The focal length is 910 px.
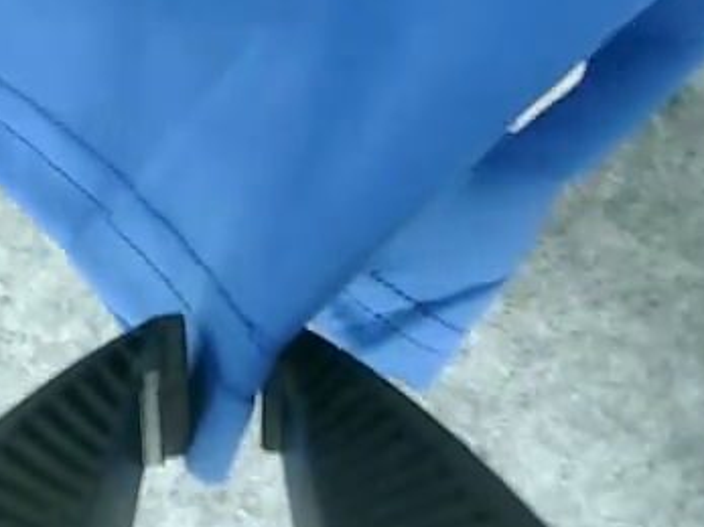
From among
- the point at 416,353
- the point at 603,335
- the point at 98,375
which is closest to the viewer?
the point at 98,375

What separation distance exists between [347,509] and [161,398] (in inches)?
1.23

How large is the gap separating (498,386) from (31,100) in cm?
12.8

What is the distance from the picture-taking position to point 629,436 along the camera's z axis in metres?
0.237

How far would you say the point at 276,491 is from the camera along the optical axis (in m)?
0.241

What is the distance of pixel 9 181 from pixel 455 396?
0.385ft

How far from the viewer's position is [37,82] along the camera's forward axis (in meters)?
0.174

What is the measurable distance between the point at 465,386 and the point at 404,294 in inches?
1.71

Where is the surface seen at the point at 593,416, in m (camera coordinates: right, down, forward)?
(0.057, 0.036, 0.234)

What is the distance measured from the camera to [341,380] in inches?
4.72

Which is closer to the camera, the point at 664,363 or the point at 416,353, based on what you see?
the point at 416,353

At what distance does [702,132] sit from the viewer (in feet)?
0.675

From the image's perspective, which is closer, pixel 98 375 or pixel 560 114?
pixel 98 375

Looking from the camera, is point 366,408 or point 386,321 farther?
point 386,321

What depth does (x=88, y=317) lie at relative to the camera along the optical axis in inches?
8.60

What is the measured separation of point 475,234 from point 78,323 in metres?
0.098

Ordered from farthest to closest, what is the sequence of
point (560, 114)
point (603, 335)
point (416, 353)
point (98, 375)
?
point (603, 335), point (416, 353), point (560, 114), point (98, 375)

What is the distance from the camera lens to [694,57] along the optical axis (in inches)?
7.33

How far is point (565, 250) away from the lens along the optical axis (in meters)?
0.216

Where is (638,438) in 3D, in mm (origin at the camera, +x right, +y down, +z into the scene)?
(68, 42, 238)

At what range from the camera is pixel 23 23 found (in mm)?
169

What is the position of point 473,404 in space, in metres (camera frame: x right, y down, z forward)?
(0.029, 0.034, 0.232)
